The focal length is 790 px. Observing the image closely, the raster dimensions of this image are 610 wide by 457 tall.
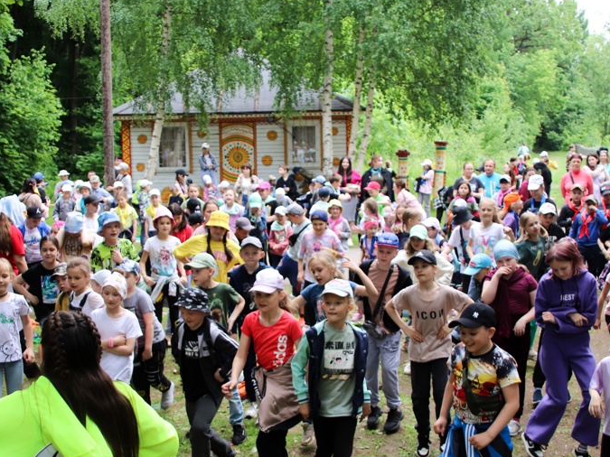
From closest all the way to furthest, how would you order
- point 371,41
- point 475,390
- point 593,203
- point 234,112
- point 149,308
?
point 475,390 → point 149,308 → point 593,203 → point 371,41 → point 234,112

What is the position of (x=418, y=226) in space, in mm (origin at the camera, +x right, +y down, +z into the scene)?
(1115, -22, 7788)

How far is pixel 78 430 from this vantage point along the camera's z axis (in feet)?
9.74

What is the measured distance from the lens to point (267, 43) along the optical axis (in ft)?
81.6

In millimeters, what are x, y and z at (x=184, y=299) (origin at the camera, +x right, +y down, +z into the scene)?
(-956, 564, 6268)

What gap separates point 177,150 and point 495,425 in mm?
24915

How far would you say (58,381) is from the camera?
3.08 meters

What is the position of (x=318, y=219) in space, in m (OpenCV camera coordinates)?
(0.16, -0.12, 9.64)

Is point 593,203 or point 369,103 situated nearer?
point 593,203

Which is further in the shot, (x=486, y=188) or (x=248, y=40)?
(x=248, y=40)

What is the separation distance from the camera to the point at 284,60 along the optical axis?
24928 mm

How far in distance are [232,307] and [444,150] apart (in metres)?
15.8

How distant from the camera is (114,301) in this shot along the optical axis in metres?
6.55

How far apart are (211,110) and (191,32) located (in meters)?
3.52

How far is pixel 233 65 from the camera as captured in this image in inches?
936

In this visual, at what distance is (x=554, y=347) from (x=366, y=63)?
1777 cm

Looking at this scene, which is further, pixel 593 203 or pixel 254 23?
pixel 254 23

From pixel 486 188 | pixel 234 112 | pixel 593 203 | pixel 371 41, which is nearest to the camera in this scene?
pixel 593 203

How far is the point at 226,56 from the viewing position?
2407cm

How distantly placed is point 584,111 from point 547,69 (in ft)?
18.9

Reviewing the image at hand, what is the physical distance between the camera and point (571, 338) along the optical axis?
681 cm

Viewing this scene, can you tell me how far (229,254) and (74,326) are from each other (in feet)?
19.3

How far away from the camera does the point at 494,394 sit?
5060 millimetres
